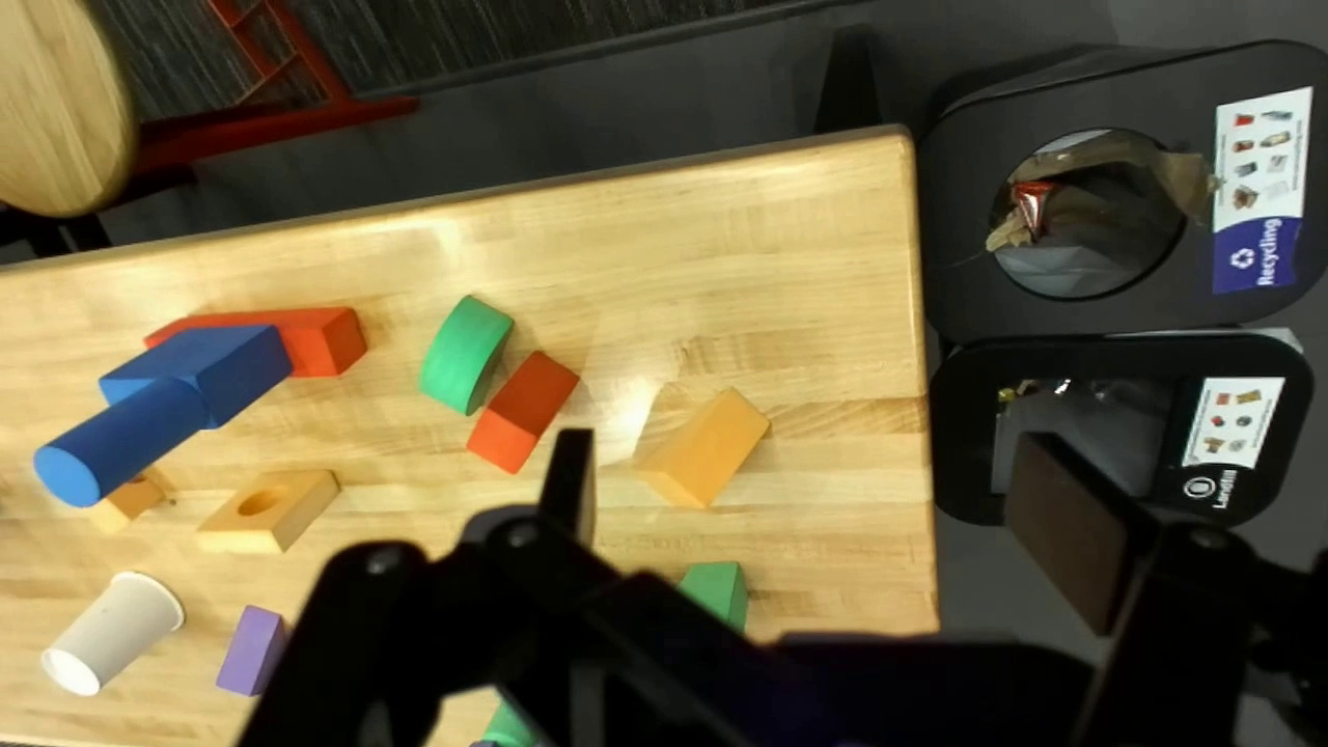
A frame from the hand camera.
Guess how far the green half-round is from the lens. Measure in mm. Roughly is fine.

486 mm

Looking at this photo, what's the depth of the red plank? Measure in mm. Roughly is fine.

508 mm

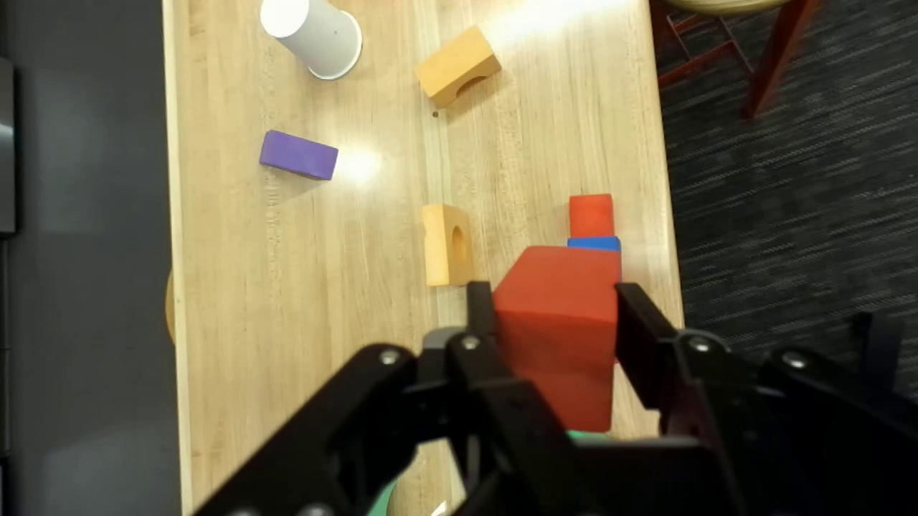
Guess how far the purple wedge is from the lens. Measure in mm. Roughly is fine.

580 mm

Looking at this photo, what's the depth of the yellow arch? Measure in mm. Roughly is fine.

515 mm

